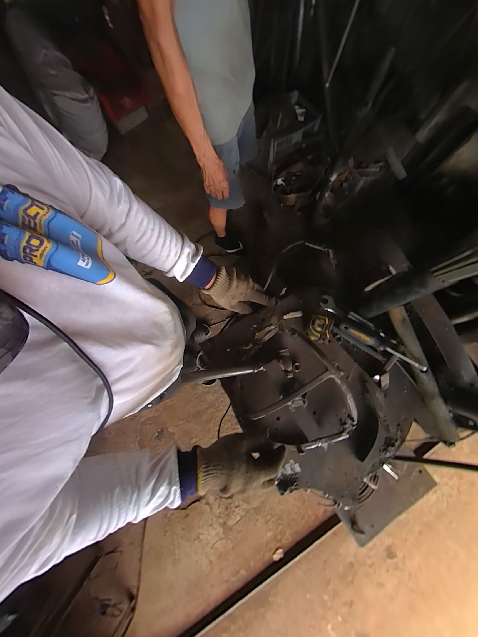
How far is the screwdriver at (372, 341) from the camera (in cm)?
47.0
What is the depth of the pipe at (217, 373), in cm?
43.8
